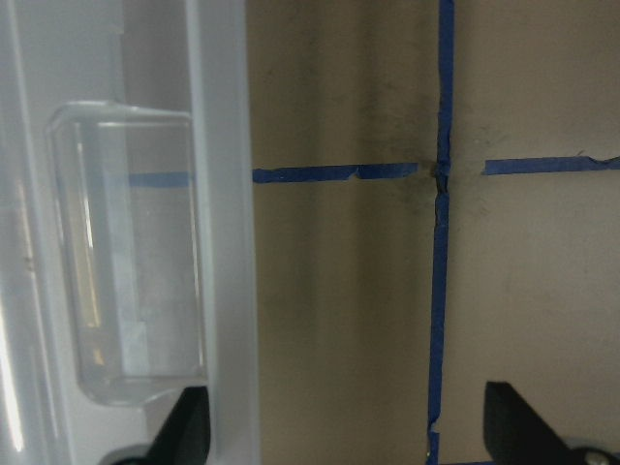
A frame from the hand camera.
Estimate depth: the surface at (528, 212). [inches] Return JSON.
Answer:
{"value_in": 12.4}
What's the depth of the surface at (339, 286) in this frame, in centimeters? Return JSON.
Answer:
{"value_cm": 32.3}
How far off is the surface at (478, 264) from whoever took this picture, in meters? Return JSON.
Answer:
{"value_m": 0.323}
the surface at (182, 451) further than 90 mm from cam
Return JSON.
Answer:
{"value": true}
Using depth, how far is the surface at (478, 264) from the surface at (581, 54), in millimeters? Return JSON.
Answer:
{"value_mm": 156}
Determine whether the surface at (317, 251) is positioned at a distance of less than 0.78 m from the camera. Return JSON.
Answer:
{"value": true}
